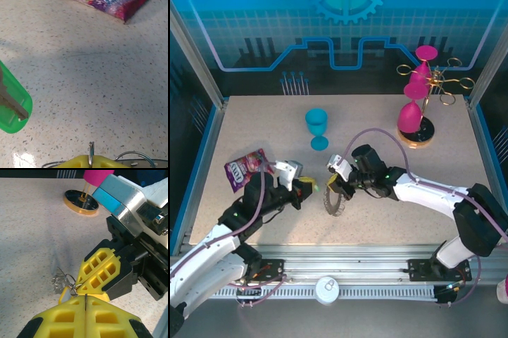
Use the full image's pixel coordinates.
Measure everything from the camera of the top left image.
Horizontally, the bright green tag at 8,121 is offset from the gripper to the left.
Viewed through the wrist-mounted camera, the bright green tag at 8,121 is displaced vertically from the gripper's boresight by 2.6 centimetres up.
